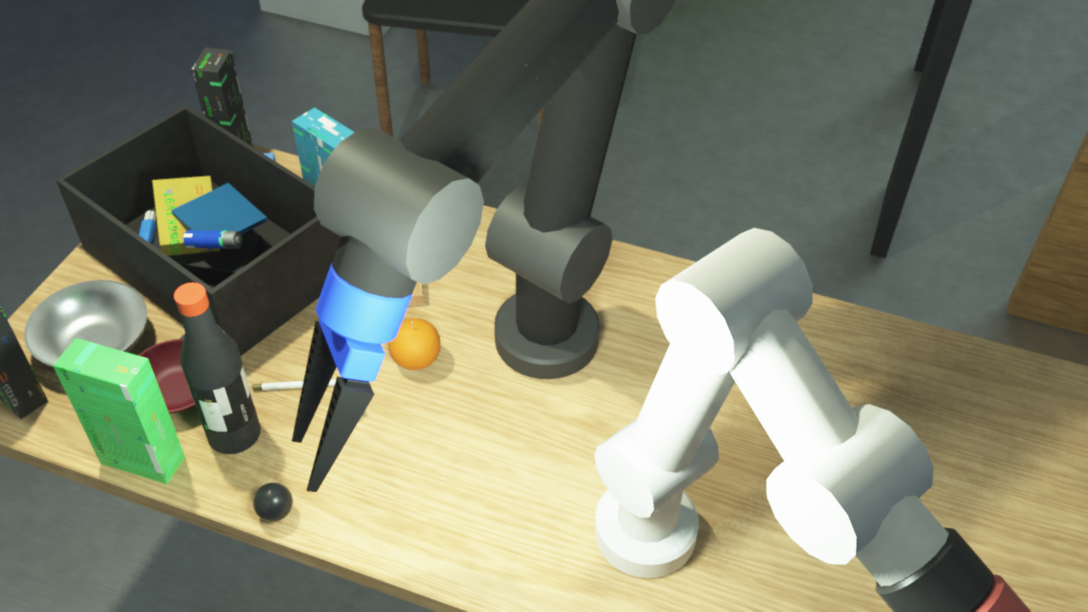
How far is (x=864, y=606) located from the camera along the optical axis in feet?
3.736

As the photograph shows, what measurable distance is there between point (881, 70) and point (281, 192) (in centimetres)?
212.9

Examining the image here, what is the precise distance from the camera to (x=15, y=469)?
7.060 feet

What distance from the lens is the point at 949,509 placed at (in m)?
1.219

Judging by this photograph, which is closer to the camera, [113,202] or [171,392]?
[171,392]

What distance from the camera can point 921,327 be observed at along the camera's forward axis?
4.590 feet

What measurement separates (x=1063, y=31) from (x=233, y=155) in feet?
8.715

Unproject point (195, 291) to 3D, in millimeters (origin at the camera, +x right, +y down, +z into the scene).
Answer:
(-345, -15, 1108)

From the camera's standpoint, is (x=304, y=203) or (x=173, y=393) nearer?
(x=173, y=393)

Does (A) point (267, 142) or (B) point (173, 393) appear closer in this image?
(B) point (173, 393)

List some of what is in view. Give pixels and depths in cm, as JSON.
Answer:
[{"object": "plug", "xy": [148, 226], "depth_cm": 143.1}, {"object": "bowl", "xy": [86, 319], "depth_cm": 138.0}]

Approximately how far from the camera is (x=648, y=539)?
44.90 inches

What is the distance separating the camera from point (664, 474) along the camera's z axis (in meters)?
1.042

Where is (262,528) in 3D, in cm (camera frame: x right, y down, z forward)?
(-30.0, 23.7, 119.1)

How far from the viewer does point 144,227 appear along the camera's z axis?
4.697 ft

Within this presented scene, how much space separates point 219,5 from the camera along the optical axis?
325.0 cm

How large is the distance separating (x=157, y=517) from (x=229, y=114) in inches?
36.54

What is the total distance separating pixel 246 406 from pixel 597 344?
0.420m
